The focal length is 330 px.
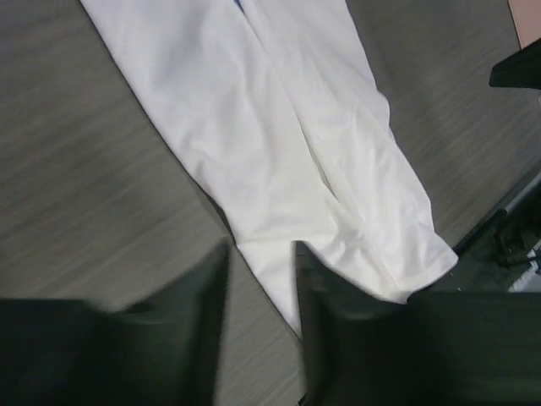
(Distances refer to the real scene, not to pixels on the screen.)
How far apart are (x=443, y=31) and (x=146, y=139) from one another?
1.180 ft

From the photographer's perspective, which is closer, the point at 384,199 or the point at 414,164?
the point at 384,199

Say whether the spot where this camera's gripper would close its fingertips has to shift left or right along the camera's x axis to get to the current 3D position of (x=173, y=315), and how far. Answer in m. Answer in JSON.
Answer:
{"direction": "left", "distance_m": 0.022}

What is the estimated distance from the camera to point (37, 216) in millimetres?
223

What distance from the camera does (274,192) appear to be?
293 mm

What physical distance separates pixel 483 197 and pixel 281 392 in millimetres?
354

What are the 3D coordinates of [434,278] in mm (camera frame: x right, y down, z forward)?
(182, 83, 369)

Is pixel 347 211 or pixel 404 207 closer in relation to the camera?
pixel 347 211

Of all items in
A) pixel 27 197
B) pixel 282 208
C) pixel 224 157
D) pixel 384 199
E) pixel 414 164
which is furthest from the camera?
pixel 414 164

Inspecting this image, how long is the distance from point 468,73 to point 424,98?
88 millimetres

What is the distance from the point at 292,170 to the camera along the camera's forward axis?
11.74 inches

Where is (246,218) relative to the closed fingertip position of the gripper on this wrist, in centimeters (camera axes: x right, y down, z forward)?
(-1.8, -0.6, 13.3)

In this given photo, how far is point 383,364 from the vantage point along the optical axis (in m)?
0.063

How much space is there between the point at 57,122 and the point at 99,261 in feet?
0.334

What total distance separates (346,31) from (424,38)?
118 millimetres

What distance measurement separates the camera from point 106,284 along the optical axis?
0.245 meters

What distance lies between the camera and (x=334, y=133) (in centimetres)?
31.4

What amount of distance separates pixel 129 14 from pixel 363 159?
9.21 inches

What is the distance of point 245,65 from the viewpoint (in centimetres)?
27.2

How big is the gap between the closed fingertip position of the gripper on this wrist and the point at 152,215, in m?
0.139

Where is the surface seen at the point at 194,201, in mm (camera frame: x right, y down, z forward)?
(-62, -2, 270)

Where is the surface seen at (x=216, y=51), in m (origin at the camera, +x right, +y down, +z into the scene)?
(-0.043, -0.121, 0.261)

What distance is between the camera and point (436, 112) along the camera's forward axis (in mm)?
388

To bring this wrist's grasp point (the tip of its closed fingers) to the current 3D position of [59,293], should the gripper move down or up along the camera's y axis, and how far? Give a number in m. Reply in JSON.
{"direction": "down", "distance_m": 0.044}

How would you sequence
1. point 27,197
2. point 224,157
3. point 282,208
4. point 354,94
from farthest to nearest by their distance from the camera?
point 354,94, point 282,208, point 224,157, point 27,197

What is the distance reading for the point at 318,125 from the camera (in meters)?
0.306

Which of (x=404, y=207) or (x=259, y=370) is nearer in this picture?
(x=259, y=370)
